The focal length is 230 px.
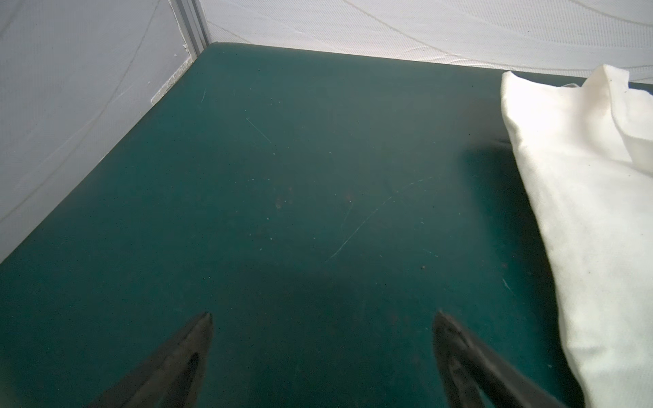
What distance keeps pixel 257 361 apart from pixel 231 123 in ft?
0.727

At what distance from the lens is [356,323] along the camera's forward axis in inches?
5.80

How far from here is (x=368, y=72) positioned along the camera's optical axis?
32.9cm

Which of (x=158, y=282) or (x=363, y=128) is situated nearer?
(x=158, y=282)

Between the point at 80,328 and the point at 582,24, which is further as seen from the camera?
the point at 582,24

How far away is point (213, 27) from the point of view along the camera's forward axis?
34.4 cm

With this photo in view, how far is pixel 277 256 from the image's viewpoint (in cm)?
17.3

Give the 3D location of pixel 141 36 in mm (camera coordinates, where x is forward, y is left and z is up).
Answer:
(299, 241, 199)

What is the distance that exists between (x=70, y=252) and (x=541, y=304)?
34.2cm

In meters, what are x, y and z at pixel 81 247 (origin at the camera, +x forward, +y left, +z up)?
(0.176, 0.189, -0.036)

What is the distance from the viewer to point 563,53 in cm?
31.2

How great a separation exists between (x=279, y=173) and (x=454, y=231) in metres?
0.159

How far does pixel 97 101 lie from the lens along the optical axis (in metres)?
0.258

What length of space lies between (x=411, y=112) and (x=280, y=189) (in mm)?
183

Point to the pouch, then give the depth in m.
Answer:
(582,211), 0.152 m

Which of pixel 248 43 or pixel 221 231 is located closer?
pixel 221 231

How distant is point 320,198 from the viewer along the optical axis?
0.663ft

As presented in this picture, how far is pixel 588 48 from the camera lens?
304 millimetres
